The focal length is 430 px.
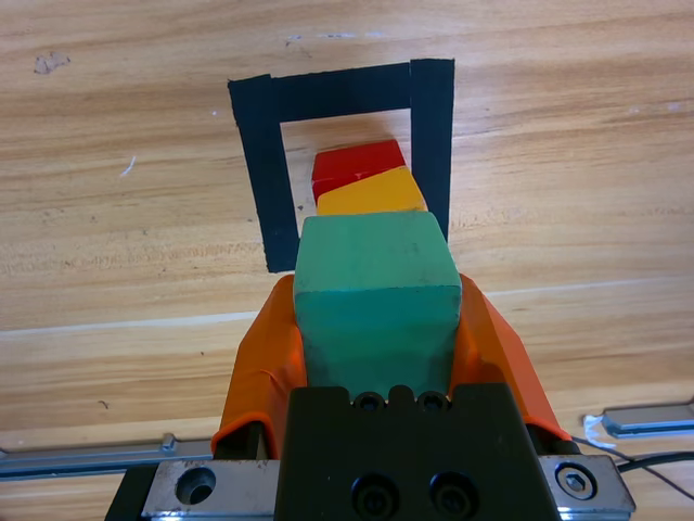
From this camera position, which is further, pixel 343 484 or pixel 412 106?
pixel 412 106

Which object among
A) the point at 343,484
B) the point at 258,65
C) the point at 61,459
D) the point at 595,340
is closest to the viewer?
the point at 343,484

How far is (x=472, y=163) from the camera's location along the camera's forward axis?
0.21 meters

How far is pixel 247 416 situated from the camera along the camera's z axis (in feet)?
0.29

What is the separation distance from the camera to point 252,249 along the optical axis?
9.35 inches

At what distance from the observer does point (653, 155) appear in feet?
0.70

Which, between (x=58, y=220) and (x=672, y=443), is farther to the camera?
(x=672, y=443)

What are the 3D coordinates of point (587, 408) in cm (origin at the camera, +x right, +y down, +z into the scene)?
(17.7, 10.6, 31.0)

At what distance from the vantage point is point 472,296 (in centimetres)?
12.2

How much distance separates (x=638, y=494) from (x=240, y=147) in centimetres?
43.0

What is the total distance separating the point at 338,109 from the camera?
0.654 feet

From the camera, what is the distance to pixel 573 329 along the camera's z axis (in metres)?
0.27

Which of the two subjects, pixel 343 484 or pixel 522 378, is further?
pixel 522 378

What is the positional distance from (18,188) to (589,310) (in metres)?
0.33

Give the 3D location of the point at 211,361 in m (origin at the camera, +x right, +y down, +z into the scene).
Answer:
(-0.088, 0.065, 0.281)

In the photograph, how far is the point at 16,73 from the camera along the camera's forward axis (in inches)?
7.45

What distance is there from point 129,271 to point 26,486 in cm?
25.1

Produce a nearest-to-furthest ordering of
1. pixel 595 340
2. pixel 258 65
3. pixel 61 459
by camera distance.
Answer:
pixel 258 65, pixel 595 340, pixel 61 459

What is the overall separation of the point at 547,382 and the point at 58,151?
1.069ft

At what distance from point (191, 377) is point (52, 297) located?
97 millimetres

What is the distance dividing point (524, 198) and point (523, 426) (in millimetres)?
175

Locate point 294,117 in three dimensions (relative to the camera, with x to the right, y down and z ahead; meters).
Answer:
(-0.024, -0.069, 0.201)

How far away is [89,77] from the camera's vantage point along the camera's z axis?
0.625 feet
